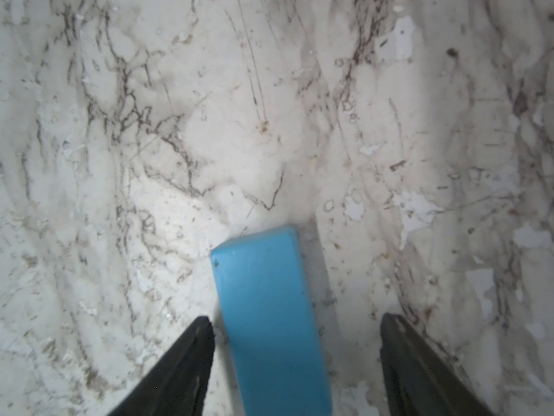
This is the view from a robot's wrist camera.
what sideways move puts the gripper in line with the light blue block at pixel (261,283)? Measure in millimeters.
left by 10 mm
